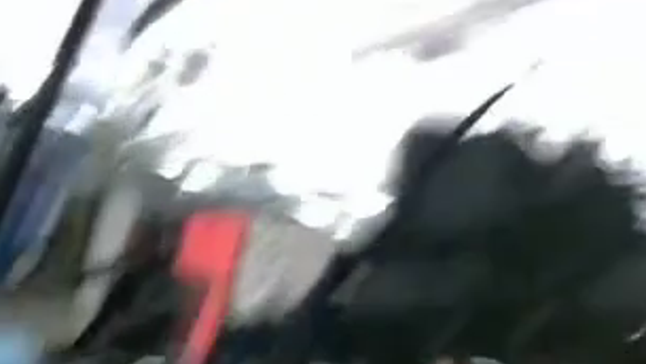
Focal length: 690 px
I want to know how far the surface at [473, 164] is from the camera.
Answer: 0.336 m
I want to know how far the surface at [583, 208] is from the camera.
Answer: 0.291 m
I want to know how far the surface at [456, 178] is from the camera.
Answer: 0.339 m
